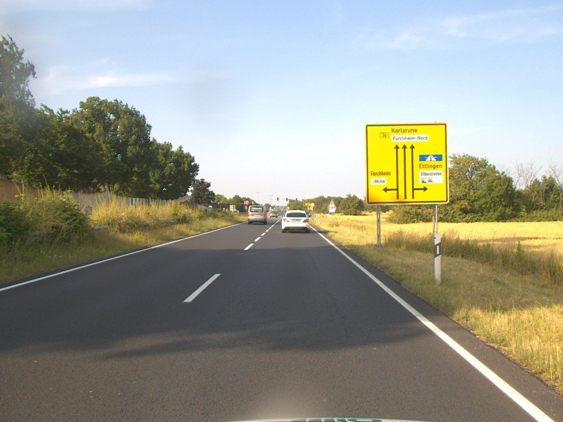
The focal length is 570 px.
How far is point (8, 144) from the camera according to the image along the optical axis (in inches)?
1895

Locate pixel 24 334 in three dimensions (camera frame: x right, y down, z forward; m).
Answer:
(-3.10, 1.42, 6.99)

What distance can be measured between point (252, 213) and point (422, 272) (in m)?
43.4

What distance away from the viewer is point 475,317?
7.74 meters

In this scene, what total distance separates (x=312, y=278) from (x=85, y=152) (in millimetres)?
61323

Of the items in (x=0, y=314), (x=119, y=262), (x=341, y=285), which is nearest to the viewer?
(x=0, y=314)

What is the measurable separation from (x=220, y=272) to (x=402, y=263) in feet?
17.2

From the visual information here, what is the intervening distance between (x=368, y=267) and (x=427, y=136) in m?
10.6

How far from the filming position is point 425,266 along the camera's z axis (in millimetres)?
14817

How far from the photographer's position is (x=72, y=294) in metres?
10.2

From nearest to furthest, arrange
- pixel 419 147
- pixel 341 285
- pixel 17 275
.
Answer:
pixel 341 285 < pixel 17 275 < pixel 419 147

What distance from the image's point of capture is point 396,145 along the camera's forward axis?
23.7m

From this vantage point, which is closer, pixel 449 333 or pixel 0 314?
pixel 449 333

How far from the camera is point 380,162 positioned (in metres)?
23.7

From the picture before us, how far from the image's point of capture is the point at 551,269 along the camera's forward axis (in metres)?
15.2

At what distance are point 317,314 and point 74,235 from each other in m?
13.4

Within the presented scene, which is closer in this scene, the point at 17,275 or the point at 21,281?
the point at 21,281

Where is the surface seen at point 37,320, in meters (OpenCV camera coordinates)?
(-3.31, 1.42, 7.86)

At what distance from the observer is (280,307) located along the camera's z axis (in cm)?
888

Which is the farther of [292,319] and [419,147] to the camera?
[419,147]

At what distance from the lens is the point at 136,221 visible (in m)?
27.2

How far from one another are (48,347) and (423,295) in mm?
6325

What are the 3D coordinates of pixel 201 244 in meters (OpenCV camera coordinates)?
(-3.37, 1.36, 24.23)
